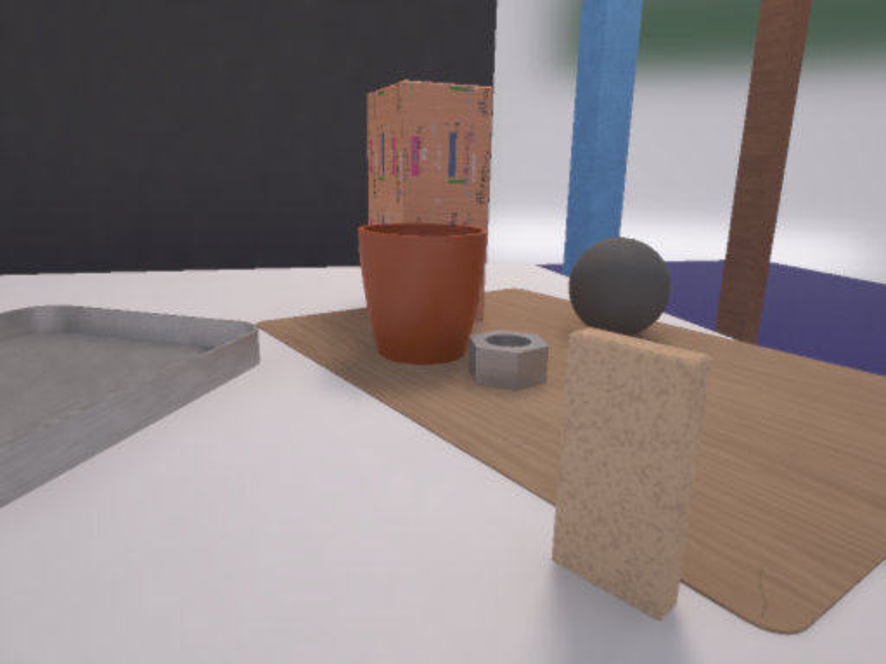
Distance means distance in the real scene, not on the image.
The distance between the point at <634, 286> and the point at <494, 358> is 12.3 cm.
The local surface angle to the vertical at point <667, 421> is 0 degrees.
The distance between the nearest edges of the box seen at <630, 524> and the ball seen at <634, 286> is 22.6 cm.
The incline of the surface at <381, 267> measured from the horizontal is 85 degrees.
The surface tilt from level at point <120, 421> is 90 degrees.
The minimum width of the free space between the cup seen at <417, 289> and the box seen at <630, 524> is 16.7 cm.
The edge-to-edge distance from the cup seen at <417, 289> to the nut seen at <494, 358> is 1.3 cm.
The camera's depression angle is 15 degrees.
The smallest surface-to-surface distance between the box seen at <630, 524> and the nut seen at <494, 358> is 13.2 cm.
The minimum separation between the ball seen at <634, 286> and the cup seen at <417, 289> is 7.1 cm.
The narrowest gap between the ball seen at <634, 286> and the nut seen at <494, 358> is 7.0 cm.
